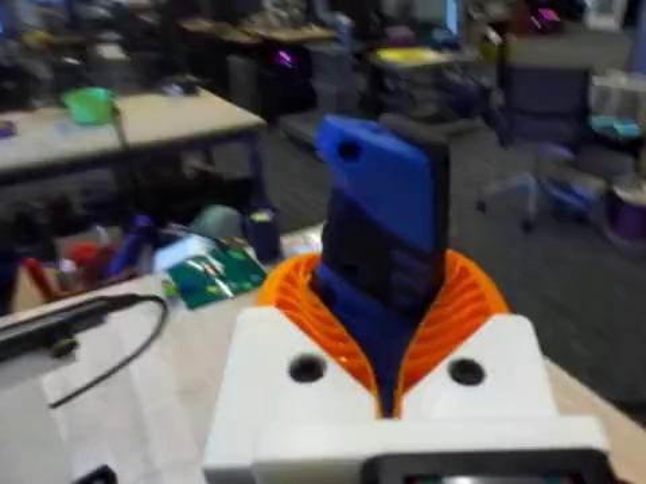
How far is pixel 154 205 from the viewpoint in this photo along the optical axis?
254.4 cm

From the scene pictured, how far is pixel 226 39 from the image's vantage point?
5.787m

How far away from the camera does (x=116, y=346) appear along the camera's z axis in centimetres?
82.4

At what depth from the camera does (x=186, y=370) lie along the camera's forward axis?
0.771 metres

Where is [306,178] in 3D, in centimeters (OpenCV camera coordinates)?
(-12.4, -49.5, 382.6)

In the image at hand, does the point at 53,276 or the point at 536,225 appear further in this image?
the point at 536,225

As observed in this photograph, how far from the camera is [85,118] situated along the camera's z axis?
2488 mm

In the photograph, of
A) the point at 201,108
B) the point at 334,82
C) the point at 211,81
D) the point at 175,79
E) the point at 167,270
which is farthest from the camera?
the point at 211,81

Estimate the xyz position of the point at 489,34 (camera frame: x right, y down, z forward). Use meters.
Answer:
(1.552, -1.949, 4.447)

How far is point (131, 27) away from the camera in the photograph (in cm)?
620.5

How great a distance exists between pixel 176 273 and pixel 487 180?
306.3 cm

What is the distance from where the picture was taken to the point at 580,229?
2875mm

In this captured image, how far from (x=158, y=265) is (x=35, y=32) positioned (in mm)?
4619

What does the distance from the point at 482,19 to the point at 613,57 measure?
4.068 feet

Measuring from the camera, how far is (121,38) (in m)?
6.179

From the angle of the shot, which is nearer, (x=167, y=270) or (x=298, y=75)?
(x=167, y=270)

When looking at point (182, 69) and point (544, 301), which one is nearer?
point (544, 301)

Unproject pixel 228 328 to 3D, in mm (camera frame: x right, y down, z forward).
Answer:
(-159, 147, 858)

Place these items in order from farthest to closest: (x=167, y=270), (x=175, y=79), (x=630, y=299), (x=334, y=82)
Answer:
(x=334, y=82) > (x=175, y=79) > (x=630, y=299) > (x=167, y=270)

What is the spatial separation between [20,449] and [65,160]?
5.431ft

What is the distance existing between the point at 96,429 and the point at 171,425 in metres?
0.094

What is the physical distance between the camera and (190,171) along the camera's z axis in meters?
2.824

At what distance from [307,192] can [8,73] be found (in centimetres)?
210.3
